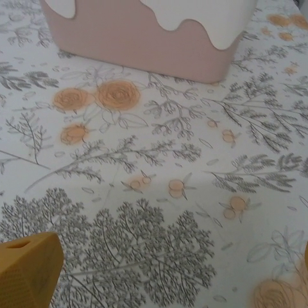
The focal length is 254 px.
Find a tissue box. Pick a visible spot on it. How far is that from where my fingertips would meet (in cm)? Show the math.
Where the fingertips would meet: pixel (184, 245), depth ≈ 9.4 cm
Tissue box: pixel (144, 32), depth ≈ 21.2 cm
Ahead = object depth − fingertip depth = 21.2 − 9.4 = 11.8 cm
Right of the fingertips ≈ -3.3 cm
Down from the fingertips ≈ -13.6 cm
Straight-line distance = √(ahead² + right² + down²) = √(11.8² + (-3.3)² + (-13.6)²) = 18.3 cm
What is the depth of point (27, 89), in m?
0.22
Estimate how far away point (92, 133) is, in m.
0.21
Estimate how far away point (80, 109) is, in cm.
21.7
